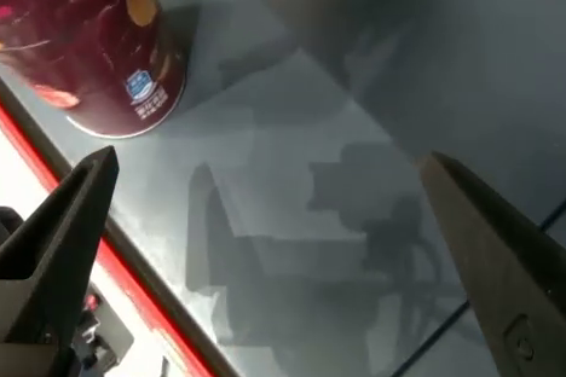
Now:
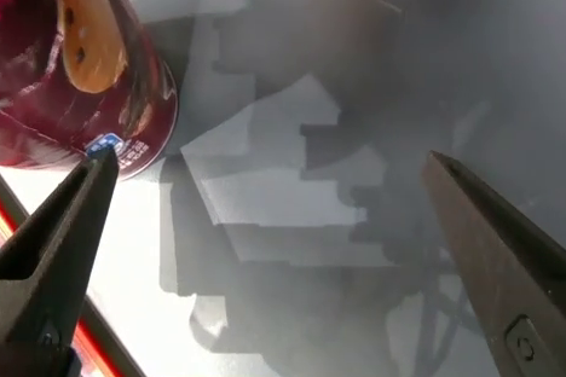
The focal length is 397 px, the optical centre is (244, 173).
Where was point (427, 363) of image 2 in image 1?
[375, 238]
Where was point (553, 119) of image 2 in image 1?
[470, 44]
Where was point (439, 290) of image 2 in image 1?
[382, 180]
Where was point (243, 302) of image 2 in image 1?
[219, 193]
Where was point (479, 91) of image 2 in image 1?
[408, 24]
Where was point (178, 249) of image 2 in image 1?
[163, 152]
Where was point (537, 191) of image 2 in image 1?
[460, 100]
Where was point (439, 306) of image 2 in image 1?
[383, 192]
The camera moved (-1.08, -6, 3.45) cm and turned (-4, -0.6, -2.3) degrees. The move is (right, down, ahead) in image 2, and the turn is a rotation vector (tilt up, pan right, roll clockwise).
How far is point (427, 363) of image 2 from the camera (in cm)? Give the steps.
In image 1: (375, 238)
Lens distortion: small
Corrected for the turn = (375, 238) rotated by (4, 0.6, 2.3) degrees = (376, 215)
Shift in y = 215 - 363 = -148 px
Pixels from centre = 215 - 173 = 42 px
Depth = (focal length · move down - pixels from centre · move ahead) / shift = (397 · (-6) - 42 · 3.45) / (-148) = (-2382 - 144.9) / (-148) = -2526.9 / (-148) = 17.1 cm
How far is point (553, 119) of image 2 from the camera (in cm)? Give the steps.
In image 1: (470, 44)
Lens distortion: small
Corrected for the turn = (470, 44) rotated by (4, 0.6, 2.3) degrees = (487, 21)
Shift in y = 21 - 119 = -98 px
Pixels from centre = 21 - 173 = -152 px
Depth = (focal length · move down - pixels from centre · move ahead) / shift = (397 · (-6) - (-152) · 3.45) / (-98) = (-2382 - (-524.4)) / (-98) = -1857.6 / (-98) = 19.0 cm
